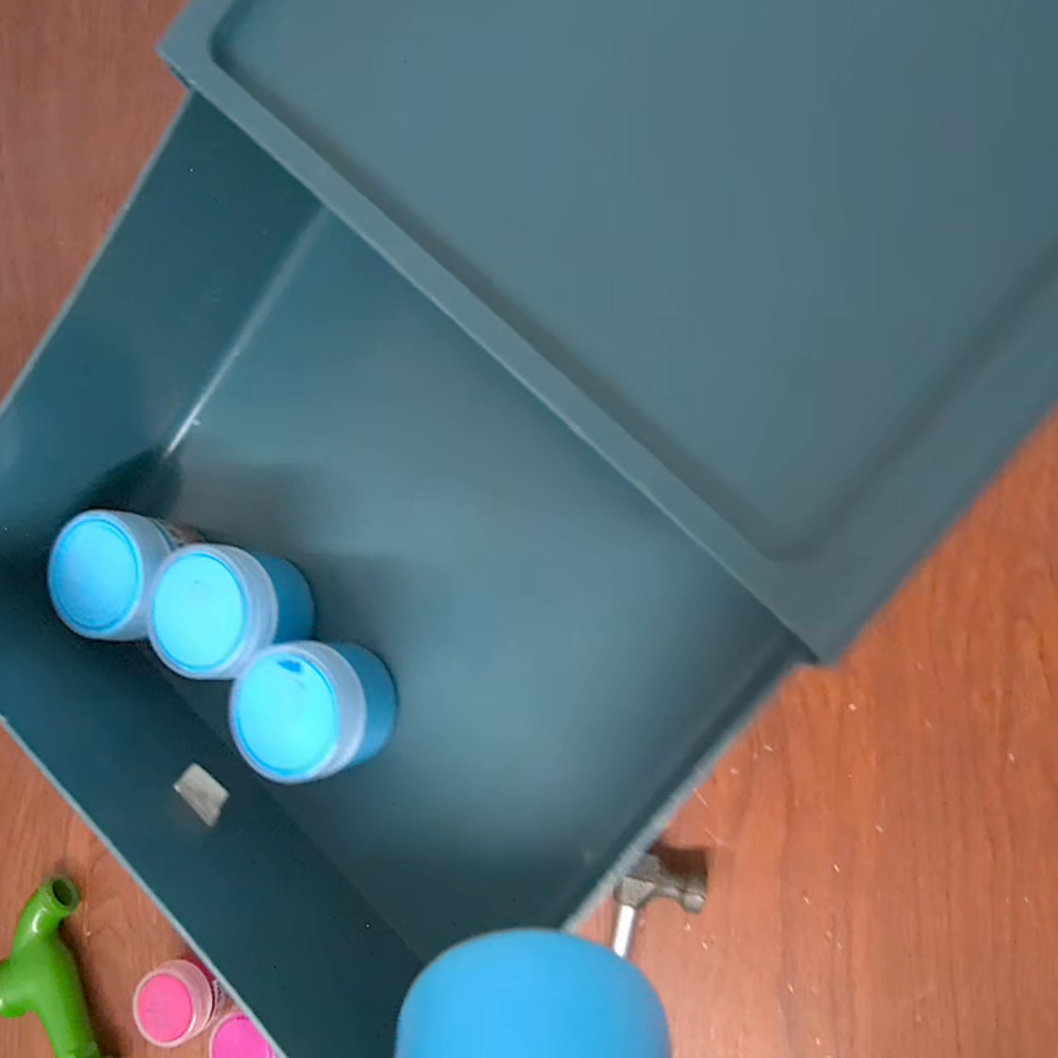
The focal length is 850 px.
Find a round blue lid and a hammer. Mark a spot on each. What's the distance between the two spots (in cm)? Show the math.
Round blue lid: at (200, 595), depth ≈ 22.2 cm
Hammer: at (668, 882), depth ≈ 35.2 cm
Gap across the image ≈ 17.7 cm
Depth gap = 35.2 - 22.2 = 13.0 cm
Total distance = √(gap across the image² + depth gap²) = √(17.7² + 13.0²) = 22.0 cm
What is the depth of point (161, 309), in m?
0.234
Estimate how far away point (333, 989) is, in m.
0.210
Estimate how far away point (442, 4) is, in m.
0.168
